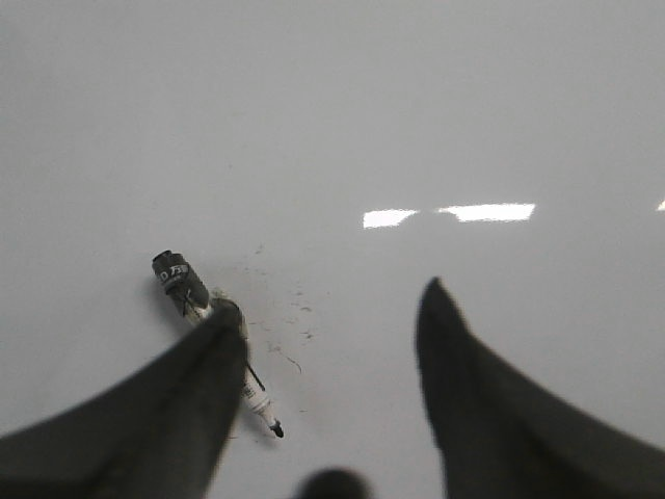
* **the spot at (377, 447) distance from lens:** 13.4 inches
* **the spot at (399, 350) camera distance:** 13.6 inches
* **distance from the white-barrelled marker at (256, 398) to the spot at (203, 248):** 4.1 inches
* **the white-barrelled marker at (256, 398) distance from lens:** 12.5 inches
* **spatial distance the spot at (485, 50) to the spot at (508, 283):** 6.3 inches
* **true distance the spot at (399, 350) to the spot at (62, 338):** 8.8 inches
